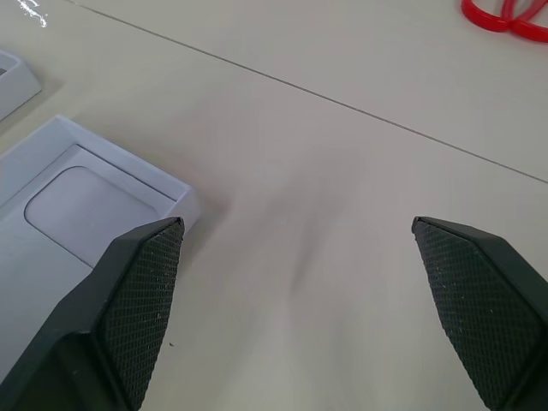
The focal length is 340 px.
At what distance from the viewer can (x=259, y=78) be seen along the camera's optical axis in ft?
0.79

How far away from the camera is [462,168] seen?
203 mm

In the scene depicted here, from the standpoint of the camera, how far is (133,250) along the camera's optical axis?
0.07m

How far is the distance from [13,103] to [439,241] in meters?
0.27

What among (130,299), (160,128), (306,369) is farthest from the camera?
(160,128)

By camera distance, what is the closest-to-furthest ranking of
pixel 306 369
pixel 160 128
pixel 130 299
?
1. pixel 130 299
2. pixel 306 369
3. pixel 160 128

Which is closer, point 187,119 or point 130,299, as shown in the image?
point 130,299

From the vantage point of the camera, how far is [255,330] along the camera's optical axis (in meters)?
0.16

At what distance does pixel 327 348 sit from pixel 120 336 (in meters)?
0.12

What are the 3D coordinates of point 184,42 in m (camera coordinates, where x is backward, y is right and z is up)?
(-0.265, -0.067, 0.129)

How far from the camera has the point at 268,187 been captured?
0.645 feet

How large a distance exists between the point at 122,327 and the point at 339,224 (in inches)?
5.51

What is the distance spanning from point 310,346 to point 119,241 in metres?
0.11

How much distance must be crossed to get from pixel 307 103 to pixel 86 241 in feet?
0.53

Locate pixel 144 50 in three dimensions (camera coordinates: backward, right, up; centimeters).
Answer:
(-25.9, -9.7, 11.9)

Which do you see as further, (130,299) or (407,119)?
(407,119)

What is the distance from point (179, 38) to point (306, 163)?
0.15 metres

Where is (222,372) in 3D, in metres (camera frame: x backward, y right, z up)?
(-0.146, -0.021, -0.073)

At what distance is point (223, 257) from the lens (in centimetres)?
17.5

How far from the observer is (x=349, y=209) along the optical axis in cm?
18.9

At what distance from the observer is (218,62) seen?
0.821ft

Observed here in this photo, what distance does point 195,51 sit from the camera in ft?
0.84
